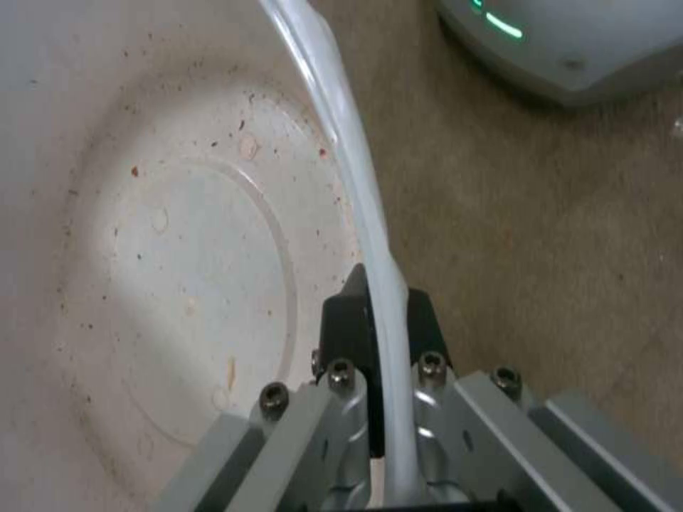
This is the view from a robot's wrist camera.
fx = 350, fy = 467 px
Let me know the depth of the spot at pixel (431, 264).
28.3 inches
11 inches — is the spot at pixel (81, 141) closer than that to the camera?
yes
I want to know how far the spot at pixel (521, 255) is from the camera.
25.7 inches
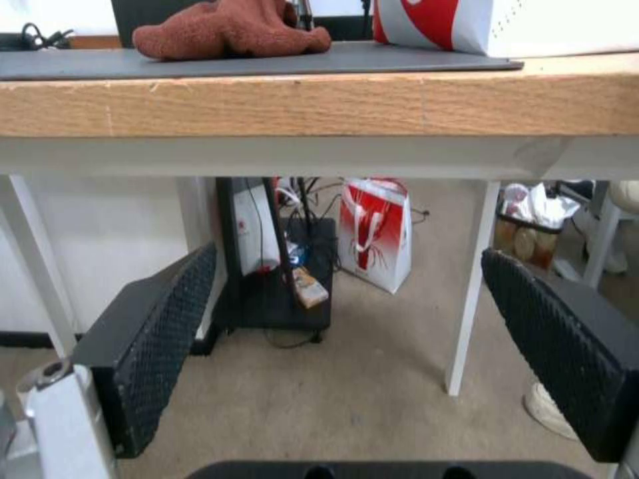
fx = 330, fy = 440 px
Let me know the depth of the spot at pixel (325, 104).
6.6 inches
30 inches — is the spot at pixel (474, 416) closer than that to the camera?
no
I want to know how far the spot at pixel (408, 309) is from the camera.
52.1 inches
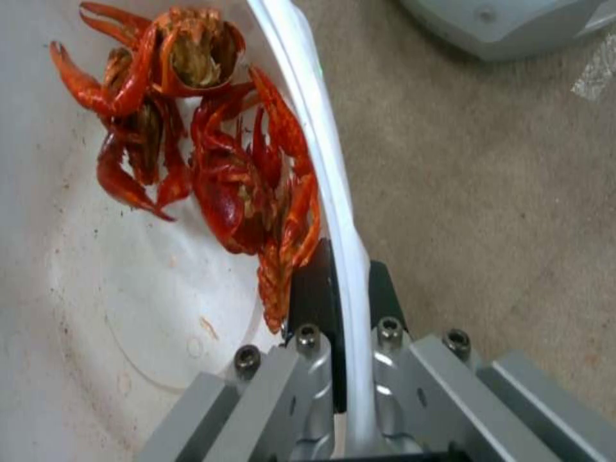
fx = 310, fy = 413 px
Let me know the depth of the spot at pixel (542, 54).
23.4 inches
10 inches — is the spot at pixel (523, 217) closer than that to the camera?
no
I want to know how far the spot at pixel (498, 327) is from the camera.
25.6 inches
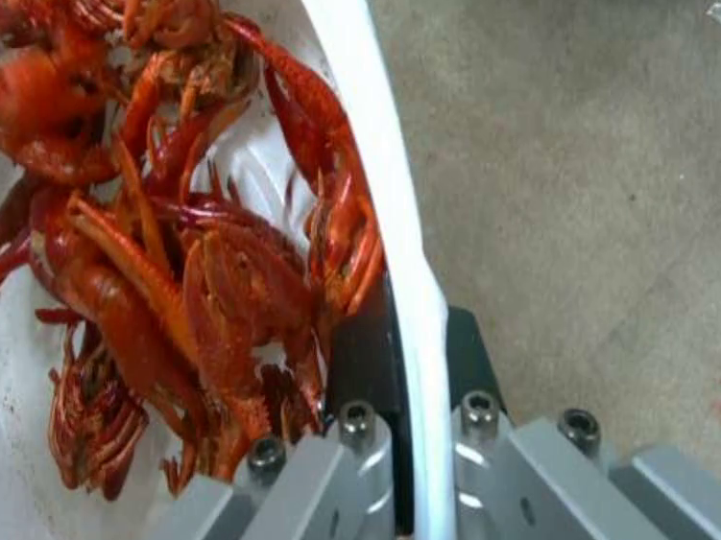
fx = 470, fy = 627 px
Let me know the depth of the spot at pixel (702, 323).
24.4 inches
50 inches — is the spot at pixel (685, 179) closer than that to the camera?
yes
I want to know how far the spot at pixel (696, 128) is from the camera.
23.7 inches
